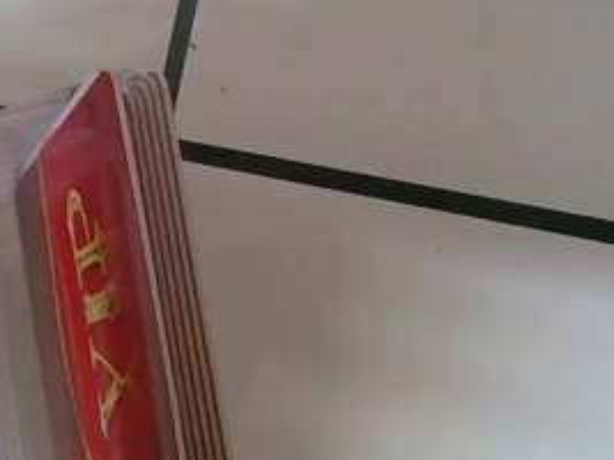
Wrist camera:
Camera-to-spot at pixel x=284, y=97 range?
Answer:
17.4 centimeters.
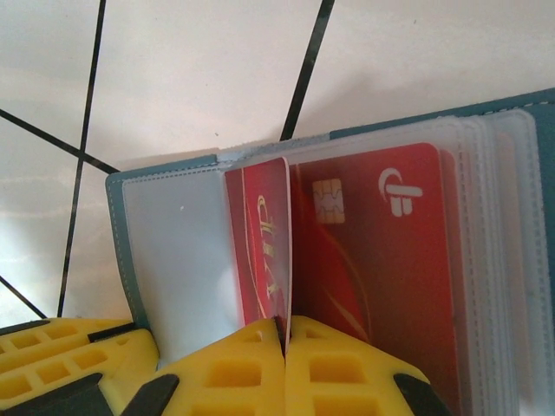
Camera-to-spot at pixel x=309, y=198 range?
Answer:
10.0 centimeters.
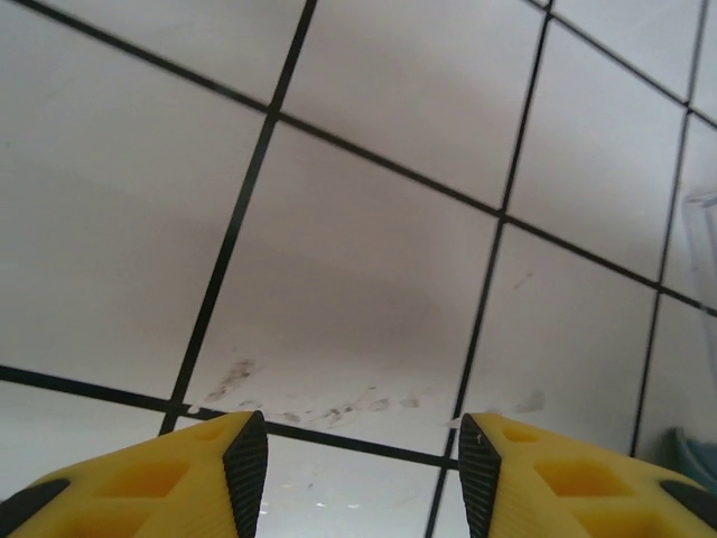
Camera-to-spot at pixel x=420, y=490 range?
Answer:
16.2 centimeters.
